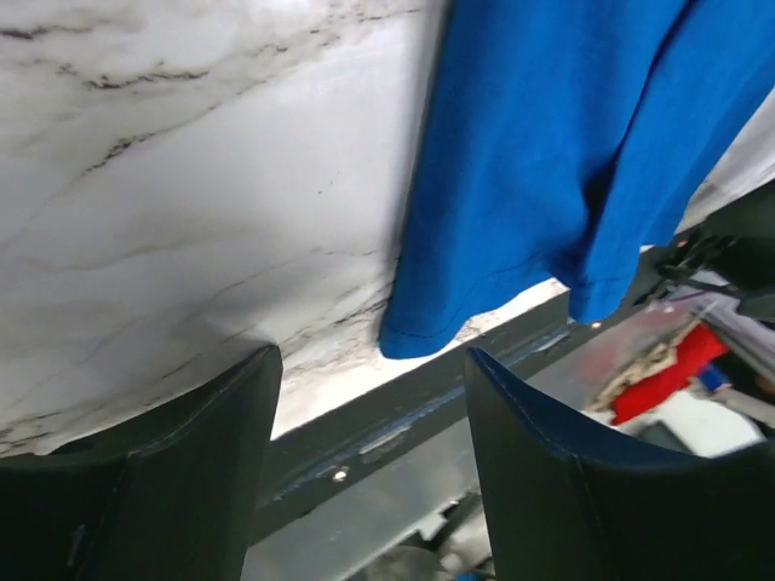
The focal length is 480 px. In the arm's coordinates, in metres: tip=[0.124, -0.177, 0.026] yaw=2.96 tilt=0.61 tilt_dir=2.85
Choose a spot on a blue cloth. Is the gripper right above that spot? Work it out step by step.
Blue cloth: pixel (583, 118)
Where the gripper would land: (339, 315)
Error right in the image ≈ 0.088 m
Error up in the image ≈ 0.047 m
Image right, in the arm's axes = (cos(yaw), sin(yaw)) = (cos(2.96), sin(2.96)) = (-0.984, 0.181)
Image up, in the arm's axes = (-sin(yaw), cos(yaw)) = (-0.181, -0.984)
Move = error right × image right + error up × image up = 0.088 × (-0.984, 0.181) + 0.047 × (-0.181, -0.984) = (-0.095, -0.030) m
New position = tip + move = (0.124, -0.177) + (-0.095, -0.030) = (0.029, -0.207) m
Length of the move = √((-0.095)² + (-0.030)²) = 0.100 m
Lined up (within 0.02 m)? 0.100 ≥ 0.02, so no
